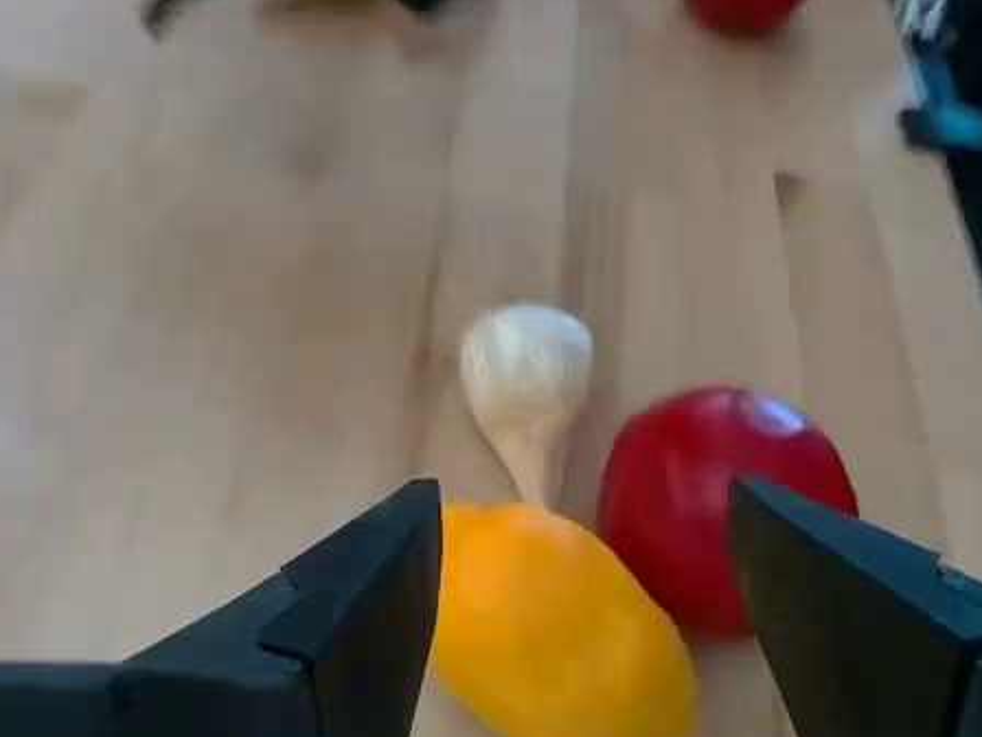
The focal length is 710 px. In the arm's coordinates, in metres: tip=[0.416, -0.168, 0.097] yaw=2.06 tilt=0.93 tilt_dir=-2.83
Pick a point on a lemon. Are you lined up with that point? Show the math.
Lemon: pixel (564, 639)
Where the gripper would land if lowered straight down: (504, 614)
Error right in the image ≈ 0.013 m
Error up in the image ≈ -0.005 m
Image right, in the arm's axes = (cos(yaw), sin(yaw)) = (cos(2.06), sin(2.06)) = (-0.470, 0.883)
Image up, in the arm's axes = (-sin(yaw), cos(yaw)) = (-0.883, -0.470)
Move = error right × image right + error up × image up = 0.013 × (-0.470, 0.883) + (-0.005) × (-0.883, -0.470) = (-0.002, 0.014) m
Target = tip + move = (0.416, -0.168) + (-0.002, 0.014) = (0.414, -0.154) m
Distance to move = √((-0.002)² + 0.014²) = 0.014 m
Lined up (within 0.02 m)? 0.014 < 0.02, so yes
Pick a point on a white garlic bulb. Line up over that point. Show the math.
White garlic bulb: pixel (529, 373)
Where the gripper would land if lowered straight down: (504, 614)
Error right in the image ≈ 0.009 m
Error up in the image ≈ 0.070 m
Image right, in the arm's axes = (cos(yaw), sin(yaw)) = (cos(2.06), sin(2.06)) = (-0.470, 0.883)
Image up, in the arm's axes = (-sin(yaw), cos(yaw)) = (-0.883, -0.470)
Move = error right × image right + error up × image up = 0.009 × (-0.470, 0.883) + 0.070 × (-0.883, -0.470) = (-0.066, -0.025) m
Target = tip + move = (0.416, -0.168) + (-0.066, -0.025) = (0.350, -0.193) m
Distance to move = √((-0.066)² + (-0.025)²) = 0.071 m
Lined up to begin with (within 0.02 m)? 0.071 ≥ 0.02, so no
